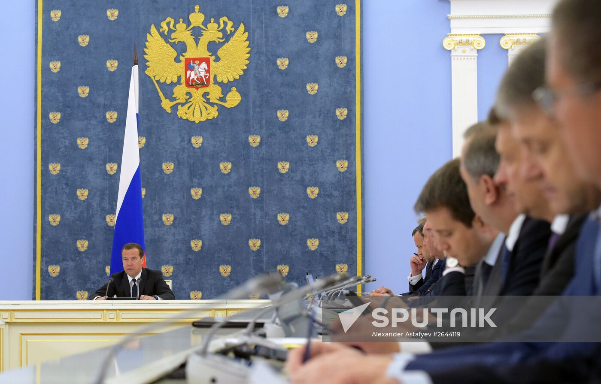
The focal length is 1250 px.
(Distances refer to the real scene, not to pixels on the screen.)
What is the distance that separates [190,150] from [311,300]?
30.9 ft

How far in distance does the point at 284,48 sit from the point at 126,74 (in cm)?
211

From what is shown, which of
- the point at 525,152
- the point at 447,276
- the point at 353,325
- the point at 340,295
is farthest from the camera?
the point at 340,295

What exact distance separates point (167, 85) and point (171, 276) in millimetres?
2523

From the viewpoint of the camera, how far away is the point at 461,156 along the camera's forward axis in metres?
4.33

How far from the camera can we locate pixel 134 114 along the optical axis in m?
14.4

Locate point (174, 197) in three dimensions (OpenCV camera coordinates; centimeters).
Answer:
(-164, 7, 1630)

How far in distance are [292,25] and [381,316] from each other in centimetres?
1200

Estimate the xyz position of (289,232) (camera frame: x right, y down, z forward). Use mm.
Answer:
(-147, 526, 16172)

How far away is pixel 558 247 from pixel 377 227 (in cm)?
1314

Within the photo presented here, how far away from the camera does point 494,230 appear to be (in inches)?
183

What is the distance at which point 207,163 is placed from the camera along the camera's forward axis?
16.4 m

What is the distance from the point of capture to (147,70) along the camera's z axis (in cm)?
1656

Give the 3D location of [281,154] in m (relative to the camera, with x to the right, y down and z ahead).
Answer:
(-0.24, -0.49, 16.30)

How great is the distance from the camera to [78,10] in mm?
16594

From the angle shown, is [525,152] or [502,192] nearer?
[525,152]

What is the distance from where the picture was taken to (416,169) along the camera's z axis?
53.6 feet

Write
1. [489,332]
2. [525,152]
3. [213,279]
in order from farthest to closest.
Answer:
1. [213,279]
2. [489,332]
3. [525,152]

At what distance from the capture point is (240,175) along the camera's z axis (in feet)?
53.6

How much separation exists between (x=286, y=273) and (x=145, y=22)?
3.83 metres

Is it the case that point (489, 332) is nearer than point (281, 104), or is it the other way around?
point (489, 332)

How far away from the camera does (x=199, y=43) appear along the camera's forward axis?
16.6m

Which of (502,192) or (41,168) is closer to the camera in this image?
(502,192)
